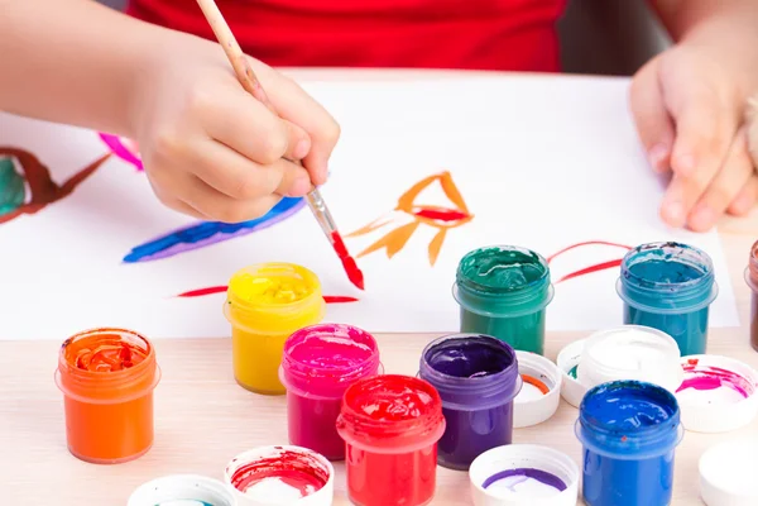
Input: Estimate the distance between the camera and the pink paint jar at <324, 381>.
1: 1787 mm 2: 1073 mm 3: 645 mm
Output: 3: 645 mm
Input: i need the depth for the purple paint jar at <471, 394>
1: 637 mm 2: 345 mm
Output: 1: 637 mm
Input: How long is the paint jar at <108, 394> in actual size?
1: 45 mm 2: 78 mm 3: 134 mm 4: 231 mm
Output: 1: 45 mm
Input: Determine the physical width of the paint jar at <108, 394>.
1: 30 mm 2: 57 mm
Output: 1: 30 mm
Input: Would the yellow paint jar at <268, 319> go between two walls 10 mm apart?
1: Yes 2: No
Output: 2: No
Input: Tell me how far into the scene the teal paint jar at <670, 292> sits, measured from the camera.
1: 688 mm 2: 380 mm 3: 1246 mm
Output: 1: 688 mm
